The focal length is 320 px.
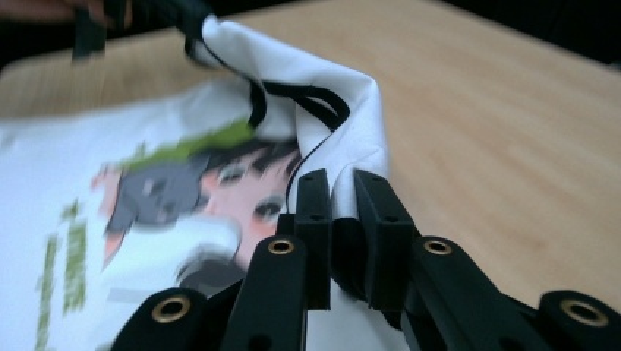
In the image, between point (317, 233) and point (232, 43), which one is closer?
point (317, 233)

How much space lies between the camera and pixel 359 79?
0.18 meters

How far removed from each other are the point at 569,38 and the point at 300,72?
1.65m

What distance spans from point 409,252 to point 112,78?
1.370 ft

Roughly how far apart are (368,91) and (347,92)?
0.01 metres

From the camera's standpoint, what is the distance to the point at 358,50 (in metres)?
0.39

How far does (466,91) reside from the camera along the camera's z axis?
31.5 cm

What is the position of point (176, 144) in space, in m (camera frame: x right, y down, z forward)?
(-0.114, -0.027, 0.272)

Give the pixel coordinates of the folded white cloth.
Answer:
(344, 116)

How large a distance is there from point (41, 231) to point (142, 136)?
0.347 ft

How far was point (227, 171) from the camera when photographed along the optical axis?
0.802 ft

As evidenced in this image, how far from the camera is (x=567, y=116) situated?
279mm

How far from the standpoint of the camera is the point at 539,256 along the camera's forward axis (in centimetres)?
18.6

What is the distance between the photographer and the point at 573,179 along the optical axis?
0.746 feet

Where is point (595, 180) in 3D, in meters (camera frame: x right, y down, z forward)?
(0.203, 0.004, 0.225)

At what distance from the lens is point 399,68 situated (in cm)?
35.5

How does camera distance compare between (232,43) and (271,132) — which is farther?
(271,132)

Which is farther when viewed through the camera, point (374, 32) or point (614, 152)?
point (374, 32)
